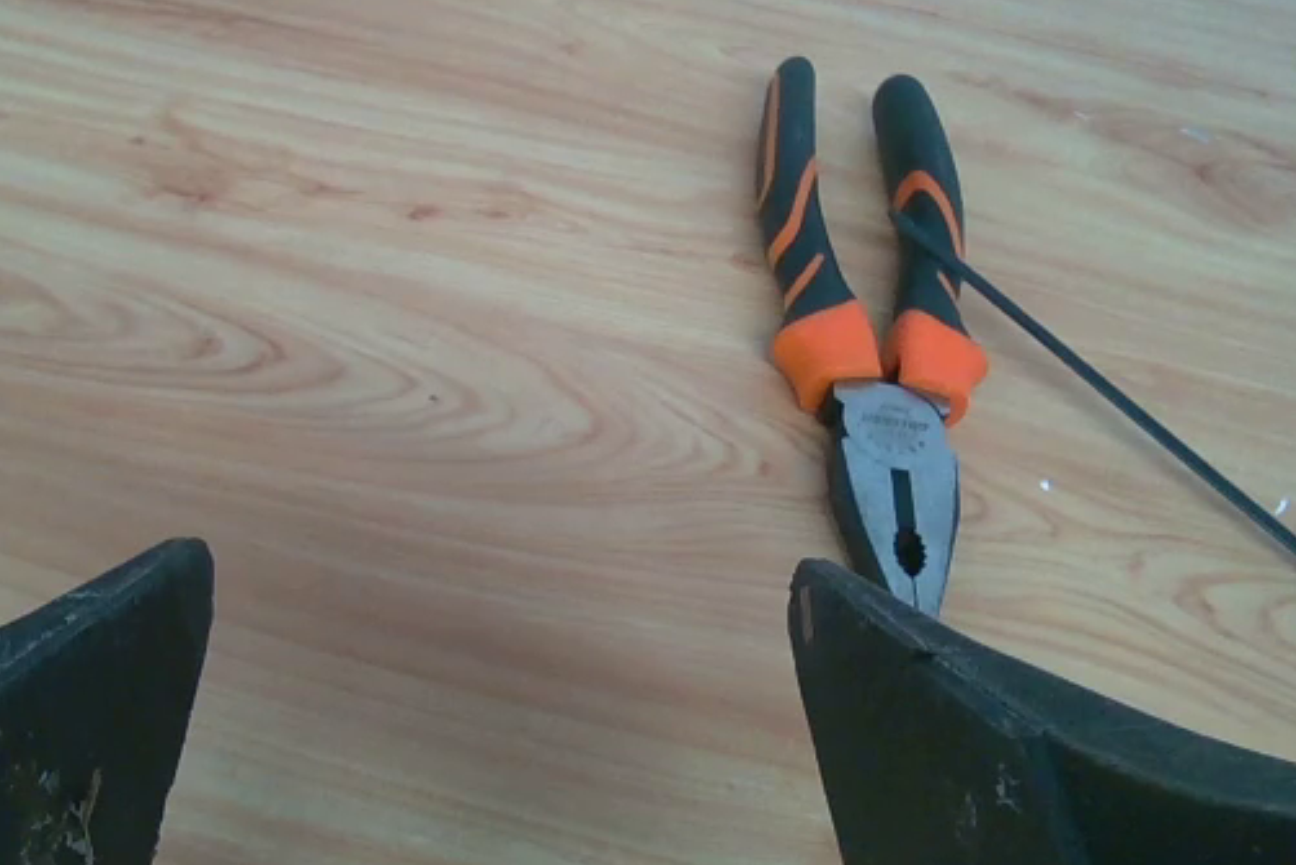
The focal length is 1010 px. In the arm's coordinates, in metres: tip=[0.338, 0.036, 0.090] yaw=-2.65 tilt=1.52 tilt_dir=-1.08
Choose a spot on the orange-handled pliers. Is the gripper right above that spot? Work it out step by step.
Orange-handled pliers: at (889, 401)
Going straight down, the gripper lands at: (478, 757)
Gap right in the image ≈ 0.100 m
Gap up in the image ≈ 0.088 m
Image right, in the arm's axes = (cos(yaw), sin(yaw)) = (cos(-2.65), sin(-2.65)) = (-0.882, -0.472)
Image up, in the arm's axes = (-sin(yaw), cos(yaw)) = (0.472, -0.882)
Move = gap right × image right + gap up × image up = 0.100 × (-0.882, -0.472) + 0.088 × (0.472, -0.882) = (-0.047, -0.125) m
Goal = tip + move = (0.338, 0.036) + (-0.047, -0.125) = (0.291, -0.089) m
Length of the move = √((-0.047)² + (-0.125)²) = 0.134 m
Lined up (within 0.02 m)? 0.134 ≥ 0.02, so no
